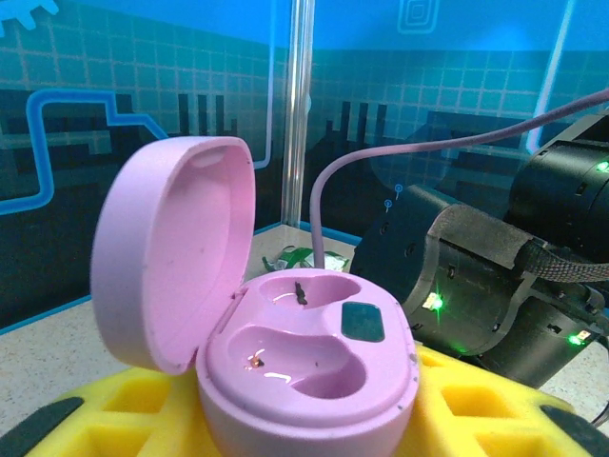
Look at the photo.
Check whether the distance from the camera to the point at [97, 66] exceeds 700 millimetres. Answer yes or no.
no
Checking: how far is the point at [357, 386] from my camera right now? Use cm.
approx. 6.1 centimetres
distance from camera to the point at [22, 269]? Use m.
approx. 0.500 metres
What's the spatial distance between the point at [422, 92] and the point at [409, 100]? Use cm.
approx. 2.9 centimetres
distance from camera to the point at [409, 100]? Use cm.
approx. 75.2 centimetres
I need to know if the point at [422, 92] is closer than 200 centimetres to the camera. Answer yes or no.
yes
